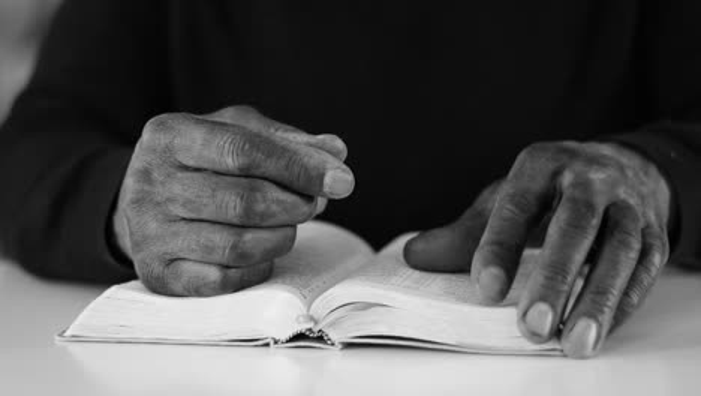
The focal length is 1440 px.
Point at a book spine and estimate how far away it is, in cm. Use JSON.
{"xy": [309, 335], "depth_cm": 73.1}
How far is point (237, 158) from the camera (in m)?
0.75
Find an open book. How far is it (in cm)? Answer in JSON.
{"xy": [319, 303], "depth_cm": 73.6}
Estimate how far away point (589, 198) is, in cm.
73.3
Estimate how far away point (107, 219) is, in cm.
87.5
